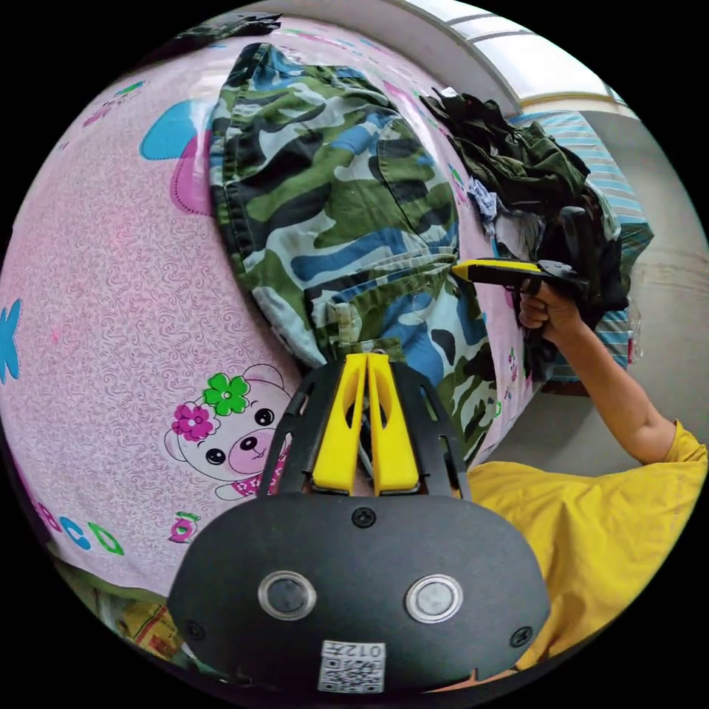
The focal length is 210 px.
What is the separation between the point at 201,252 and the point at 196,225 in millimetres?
31

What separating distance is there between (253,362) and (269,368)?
0.015 meters

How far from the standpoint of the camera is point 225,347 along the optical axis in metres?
0.147

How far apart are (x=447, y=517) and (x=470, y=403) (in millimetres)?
317

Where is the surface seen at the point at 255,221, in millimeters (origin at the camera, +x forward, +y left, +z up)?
(134, 83, 113)

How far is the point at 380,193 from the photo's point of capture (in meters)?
0.177

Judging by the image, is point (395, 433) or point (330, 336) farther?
point (330, 336)

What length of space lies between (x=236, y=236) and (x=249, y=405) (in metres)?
0.140

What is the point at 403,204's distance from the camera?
7.54 inches

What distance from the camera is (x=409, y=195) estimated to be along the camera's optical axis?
0.634 ft

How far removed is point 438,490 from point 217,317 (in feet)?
0.592

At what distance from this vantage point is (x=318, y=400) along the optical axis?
3.52 inches

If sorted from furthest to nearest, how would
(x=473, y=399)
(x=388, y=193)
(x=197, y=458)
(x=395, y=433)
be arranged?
1. (x=473, y=399)
2. (x=388, y=193)
3. (x=197, y=458)
4. (x=395, y=433)

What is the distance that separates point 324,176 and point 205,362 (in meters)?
0.195

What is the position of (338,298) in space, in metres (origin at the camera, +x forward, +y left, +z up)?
(0.165, 0.015, 0.051)

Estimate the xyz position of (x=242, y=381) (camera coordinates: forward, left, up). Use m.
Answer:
(0.155, 0.094, -0.017)

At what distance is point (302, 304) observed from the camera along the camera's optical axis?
0.154 meters

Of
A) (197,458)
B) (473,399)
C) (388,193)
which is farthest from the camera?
(473,399)

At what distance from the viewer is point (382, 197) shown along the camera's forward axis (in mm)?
179

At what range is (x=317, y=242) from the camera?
157mm

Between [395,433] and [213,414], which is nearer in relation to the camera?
[395,433]

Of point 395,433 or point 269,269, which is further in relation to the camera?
point 269,269

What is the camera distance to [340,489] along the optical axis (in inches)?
2.42
